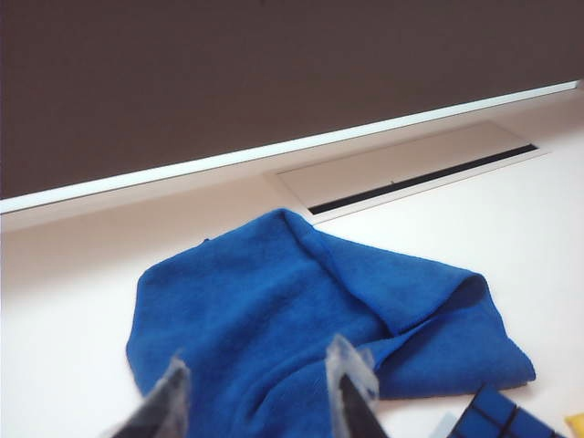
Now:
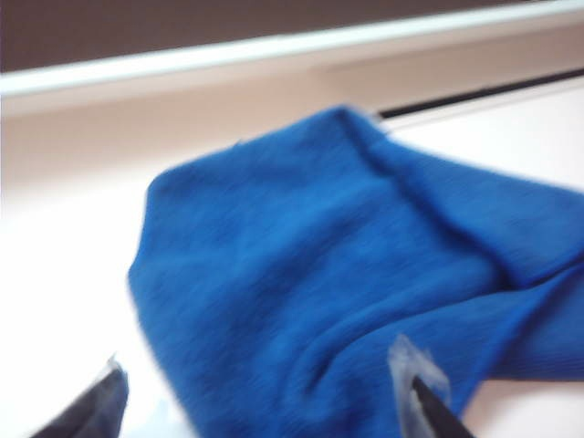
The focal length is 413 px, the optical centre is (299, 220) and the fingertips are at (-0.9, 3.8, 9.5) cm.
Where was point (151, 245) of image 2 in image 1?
[142, 324]
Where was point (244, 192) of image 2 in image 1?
[210, 278]
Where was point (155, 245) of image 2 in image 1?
[145, 323]
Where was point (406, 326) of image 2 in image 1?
[315, 367]
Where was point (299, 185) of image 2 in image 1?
[250, 270]
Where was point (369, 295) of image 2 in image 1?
[294, 348]
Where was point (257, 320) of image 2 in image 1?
[218, 373]
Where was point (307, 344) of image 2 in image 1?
[250, 385]
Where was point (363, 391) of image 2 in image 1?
[284, 413]
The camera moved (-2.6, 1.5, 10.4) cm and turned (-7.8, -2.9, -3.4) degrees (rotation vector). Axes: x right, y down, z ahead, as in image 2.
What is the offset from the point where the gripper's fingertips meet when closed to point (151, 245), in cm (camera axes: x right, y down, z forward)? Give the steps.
Match in image 1: (142, 324)
Lens distortion: small
Without the rotation = (142, 324) rotated by (7.8, 2.9, 3.4) degrees = (165, 256)
Disparity in x = 165 - 151 = 14 px
Pixels from centre = 165 - 299 = -134 px
Depth = (focal length * move right - pixels from centre * move ahead) / disparity = (413 * (-2.6) - (-134) * 10.4) / 14 = (-1073.8 - (-1393.6)) / 14 = 319.8 / 14 = 22.8 cm
Right of the camera = (x - centre x) * depth / focal length = (151 - 299) * 22.8 / 413 = -8.2 cm
Down from the camera = (y - centre y) * depth / focal length = (245 - 220) * 22.8 / 413 = 1.4 cm
From the fingertips = (right, down, depth) - fingertips = (-8.2, 1.4, 22.8) - (-0.9, 3.8, 9.5) = (-7.3, -2.4, 13.3) cm
Between the fingers? no
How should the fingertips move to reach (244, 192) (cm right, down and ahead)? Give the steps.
Match in image 1: (210, 278)
Lens distortion: small, but the shift is too small to rely on once the turn is undone
Depth by eye ~ 25.4 cm
Right of the camera = (x - centre x) * depth / focal length = (244 - 299) * 25.4 / 413 = -3.4 cm
Down from the camera = (y - centre y) * depth / focal length = (192 - 220) * 25.4 / 413 = -1.7 cm
From the fingertips = (right, down, depth) - fingertips = (-3.4, -1.7, 25.4) - (-0.9, 3.8, 9.5) = (-2.5, -5.5, 15.9) cm
Between the fingers? no
